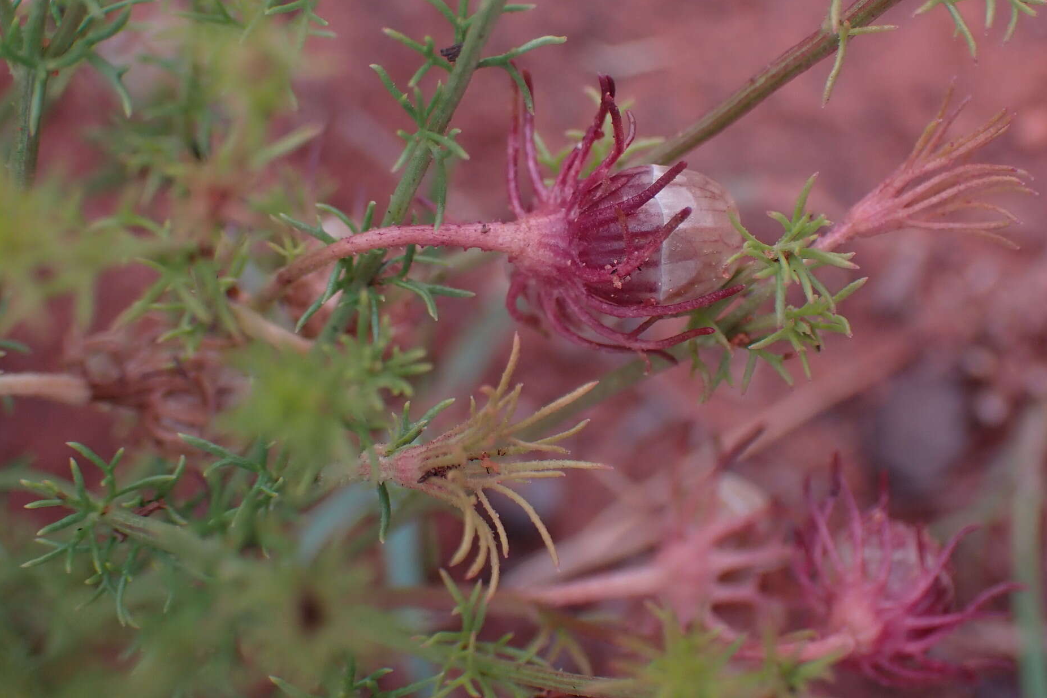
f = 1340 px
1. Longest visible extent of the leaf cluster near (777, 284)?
1.0cm end to end.
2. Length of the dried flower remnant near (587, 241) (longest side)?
around 2.3cm
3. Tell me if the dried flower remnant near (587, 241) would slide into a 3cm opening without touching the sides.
yep
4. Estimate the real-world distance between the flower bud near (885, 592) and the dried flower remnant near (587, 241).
Estimated: 3.0cm.
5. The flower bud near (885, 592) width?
It's about 1.1cm across.
